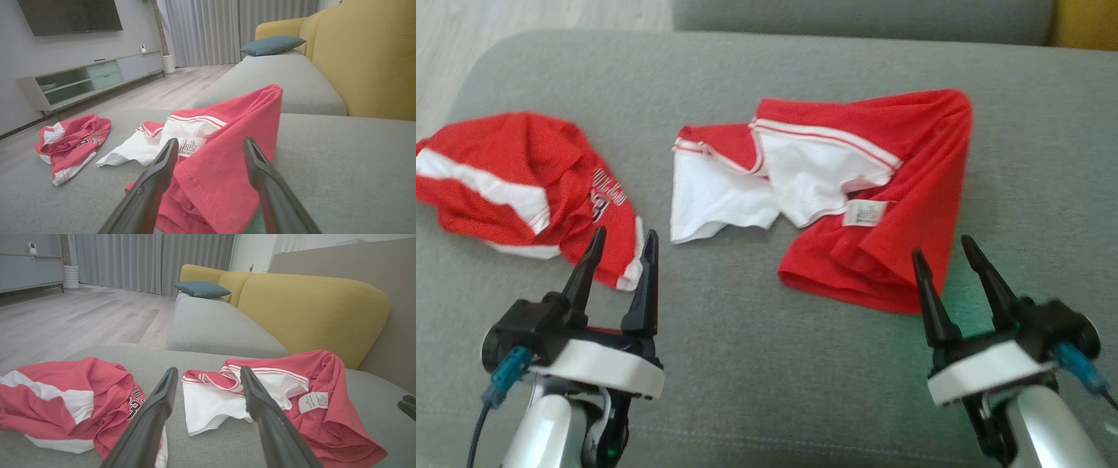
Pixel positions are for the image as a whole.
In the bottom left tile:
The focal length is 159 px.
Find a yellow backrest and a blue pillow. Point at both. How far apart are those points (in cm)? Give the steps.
Yellow backrest: pixel (308, 305), depth ≈ 70.6 cm
Blue pillow: pixel (201, 289), depth ≈ 162.5 cm
Gap in the image plane ≈ 69.9 cm
Depth gap = 162.5 - 70.6 = 91.9 cm
Distance = √(gap in the image plane² + depth gap²) = √(69.9² + 91.9²) = 115.5 cm
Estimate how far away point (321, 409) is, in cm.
23.9
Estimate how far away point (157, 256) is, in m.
3.11
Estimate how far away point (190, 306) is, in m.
1.09
